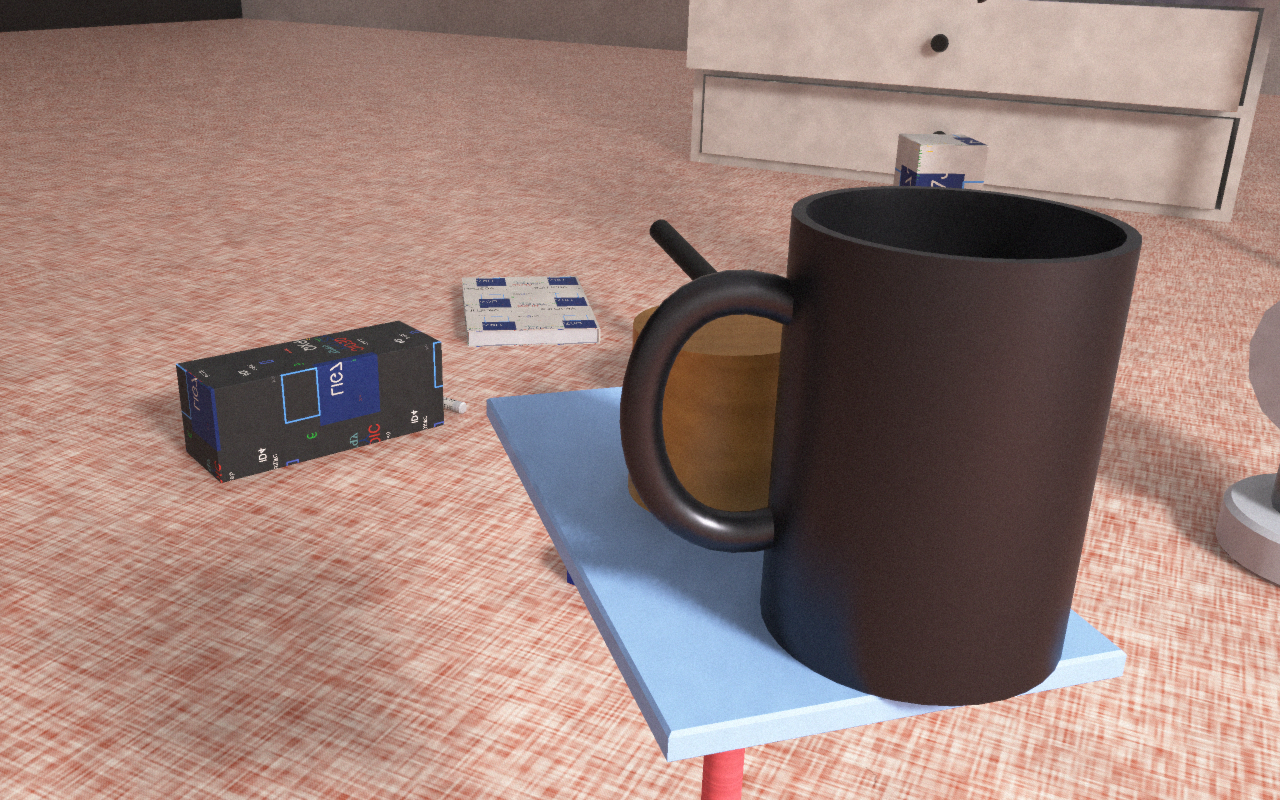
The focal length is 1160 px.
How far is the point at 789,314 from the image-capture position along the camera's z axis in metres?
0.255

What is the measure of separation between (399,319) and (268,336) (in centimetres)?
13.6

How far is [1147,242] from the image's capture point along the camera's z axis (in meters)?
1.668

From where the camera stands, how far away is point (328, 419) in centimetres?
89.2

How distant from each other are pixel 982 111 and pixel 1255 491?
1227 millimetres

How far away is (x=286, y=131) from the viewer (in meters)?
2.336

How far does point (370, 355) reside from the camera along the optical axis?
2.954ft

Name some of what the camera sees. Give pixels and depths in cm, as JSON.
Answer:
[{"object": "box", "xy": [309, 398], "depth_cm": 87.6}]

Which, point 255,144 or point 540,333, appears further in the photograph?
point 255,144

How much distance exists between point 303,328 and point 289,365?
1.070ft

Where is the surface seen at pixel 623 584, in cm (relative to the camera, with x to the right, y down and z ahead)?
(-0.4, 4.8, 30.0)

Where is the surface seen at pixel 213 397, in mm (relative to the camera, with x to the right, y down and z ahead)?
(-304, -2, 826)

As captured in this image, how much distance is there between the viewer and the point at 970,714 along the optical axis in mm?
622

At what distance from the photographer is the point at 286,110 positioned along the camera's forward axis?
8.548 feet

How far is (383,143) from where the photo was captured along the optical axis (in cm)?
224.0

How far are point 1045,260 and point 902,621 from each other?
0.270 feet

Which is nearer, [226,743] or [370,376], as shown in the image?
[226,743]

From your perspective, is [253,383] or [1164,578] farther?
[253,383]
